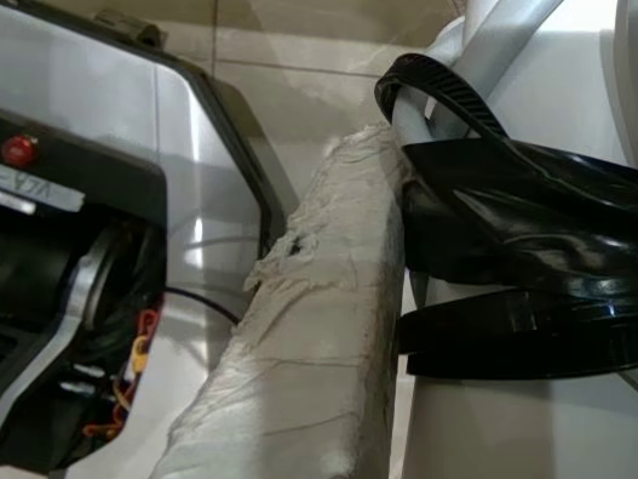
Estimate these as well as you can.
**Question:** Along the viewing direction, how far away is the point at <298, 60>?
[A] 182.8 centimeters
[B] 94.4 centimeters
**Answer:** B

**Question:** Along the viewing direction, how far away is the point at <0, 147>?
[A] 44.3 centimeters
[B] 84.7 centimeters
**Answer:** B

**Question:** Along the viewing direction, how far away is the point at <80, 289>?
[A] 95.4 centimeters
[B] 140.0 centimeters
[C] 65.0 centimeters
**Answer:** A

